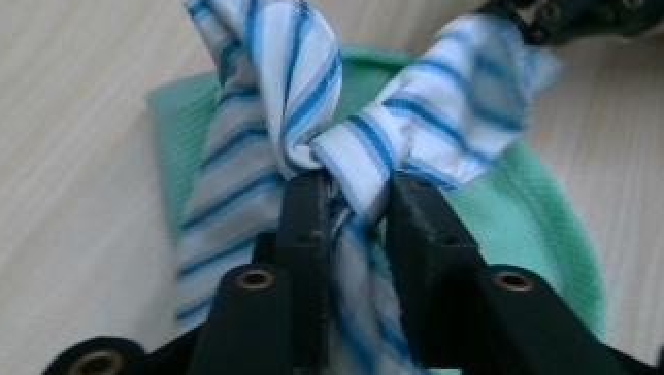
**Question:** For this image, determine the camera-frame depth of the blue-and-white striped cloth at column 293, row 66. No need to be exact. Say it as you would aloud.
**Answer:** Eleven centimetres

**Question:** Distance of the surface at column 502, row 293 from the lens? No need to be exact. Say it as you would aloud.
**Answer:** Seven centimetres

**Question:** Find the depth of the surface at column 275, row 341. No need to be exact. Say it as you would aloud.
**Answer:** Six centimetres

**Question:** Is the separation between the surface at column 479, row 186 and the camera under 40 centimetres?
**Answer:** Yes

